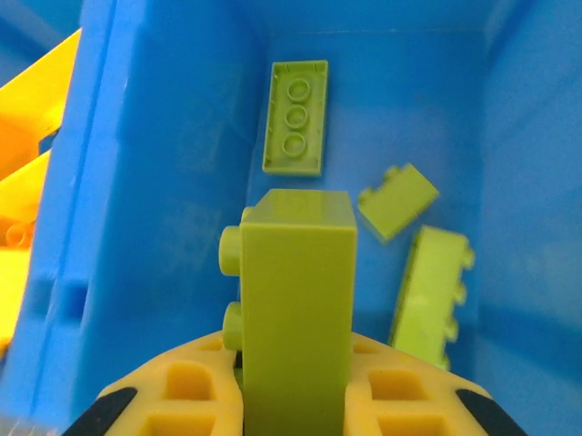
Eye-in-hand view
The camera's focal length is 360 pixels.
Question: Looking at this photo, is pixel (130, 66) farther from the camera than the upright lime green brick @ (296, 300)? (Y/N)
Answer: Y

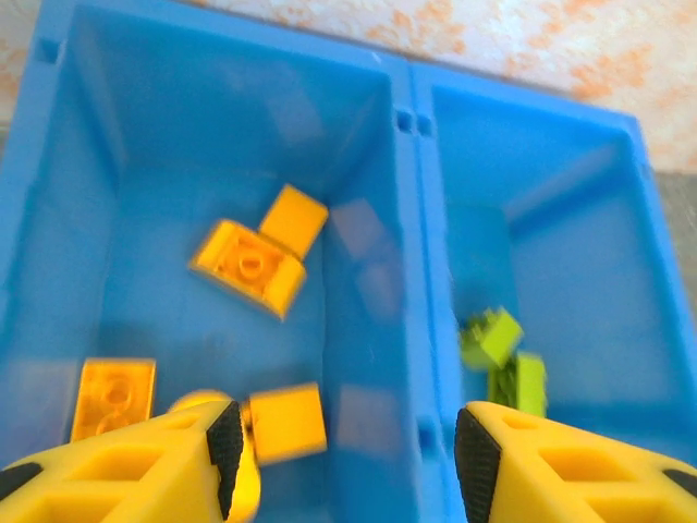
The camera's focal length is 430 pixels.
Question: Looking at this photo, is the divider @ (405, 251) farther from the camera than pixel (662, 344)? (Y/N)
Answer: N

